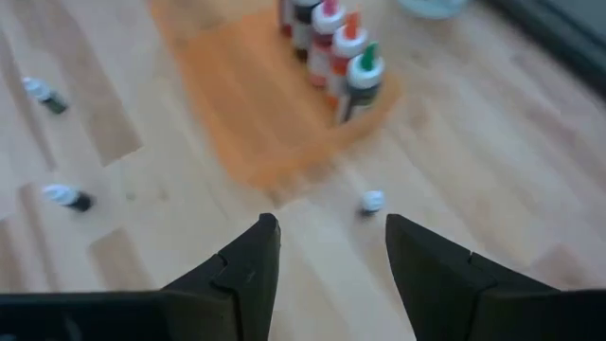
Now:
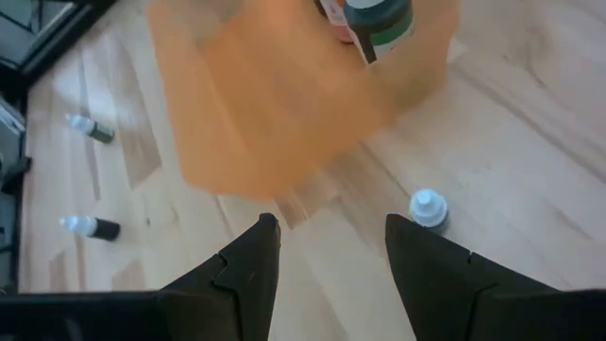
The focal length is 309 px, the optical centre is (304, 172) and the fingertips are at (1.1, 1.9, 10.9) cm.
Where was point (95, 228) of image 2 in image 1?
[76, 199]
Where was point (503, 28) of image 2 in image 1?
[406, 105]
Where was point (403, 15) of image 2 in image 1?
[376, 94]
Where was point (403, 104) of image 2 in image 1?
[354, 137]
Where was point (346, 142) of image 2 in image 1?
[318, 157]
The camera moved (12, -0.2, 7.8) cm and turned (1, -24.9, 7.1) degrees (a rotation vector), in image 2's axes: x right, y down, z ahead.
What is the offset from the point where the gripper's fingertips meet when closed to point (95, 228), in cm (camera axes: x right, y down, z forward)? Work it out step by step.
Same point in image 1: (76, 199)
Lens distortion: small
Corrected for the turn = (76, 199) rotated by (-1, 24.9, -7.1) degrees = (245, 215)
Parallax in x = 245 - 95 = 150 px
Pixels from centre = 245 - 304 = -59 px
Depth = (focal length · move right - pixels from centre · move ahead) / parallax = (309 · 12 - (-59) · 7.8) / 150 = (3708 - (-460.2)) / 150 = 4168.2 / 150 = 27.8 cm
Right of the camera ≈ -19.1 cm
Down from the camera ≈ 5.1 cm
Offset = (right, down, depth) - fingertips = (-19.1, 5.1, 27.8) - (1.1, 1.9, 10.9) = (-20.2, 3.2, 16.9) cm
Between the fingers? no
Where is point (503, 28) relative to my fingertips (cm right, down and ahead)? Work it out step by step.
Same point in image 1: (406, 105)
Lens distortion: small
Corrected for the turn = (406, 105) rotated by (-1, 24.9, -7.1) degrees = (579, 67)
Parallax in x = 579 - 503 = 76 px
Pixels from centre = 579 - 304 = 275 px
Depth = (focal length · move right - pixels from centre · move ahead) / parallax = (309 · 12 - 275 · 7.8) / 76 = (3708 - 2145) / 76 = 1563 / 76 = 20.6 cm
Right of the camera ≈ 13.4 cm
Down from the camera ≈ -9.8 cm
Offset = (right, down, depth) - fingertips = (13.4, -9.8, 20.6) - (1.1, 1.9, 10.9) = (12.3, -11.7, 9.7) cm
Between the fingers? no
